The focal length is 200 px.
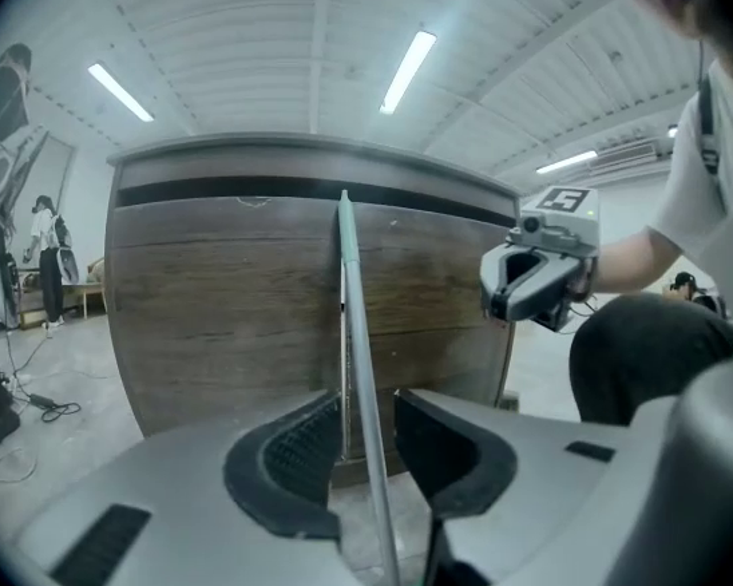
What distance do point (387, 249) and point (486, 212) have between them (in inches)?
9.25

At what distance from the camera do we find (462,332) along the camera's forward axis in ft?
1.23

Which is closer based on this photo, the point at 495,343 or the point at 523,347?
the point at 495,343

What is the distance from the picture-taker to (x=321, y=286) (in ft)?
0.96

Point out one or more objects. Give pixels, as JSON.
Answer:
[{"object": "handle", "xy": [360, 347]}]

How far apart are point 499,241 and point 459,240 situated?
0.372ft

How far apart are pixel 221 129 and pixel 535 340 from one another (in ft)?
16.73

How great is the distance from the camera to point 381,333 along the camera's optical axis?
0.33m

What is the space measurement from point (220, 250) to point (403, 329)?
30.8cm

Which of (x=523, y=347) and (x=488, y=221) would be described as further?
(x=523, y=347)

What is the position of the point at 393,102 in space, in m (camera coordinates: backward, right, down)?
(-1.824, 0.324, -2.261)

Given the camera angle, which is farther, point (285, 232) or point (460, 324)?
point (460, 324)

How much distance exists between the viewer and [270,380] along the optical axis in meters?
0.28

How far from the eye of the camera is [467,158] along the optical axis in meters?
3.13

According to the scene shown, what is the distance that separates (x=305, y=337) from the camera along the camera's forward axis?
11.55 inches

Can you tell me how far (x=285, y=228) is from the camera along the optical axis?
0.27 metres

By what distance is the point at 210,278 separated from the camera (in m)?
0.24

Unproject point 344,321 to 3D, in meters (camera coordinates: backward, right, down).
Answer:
(-0.305, -0.034, 0.044)
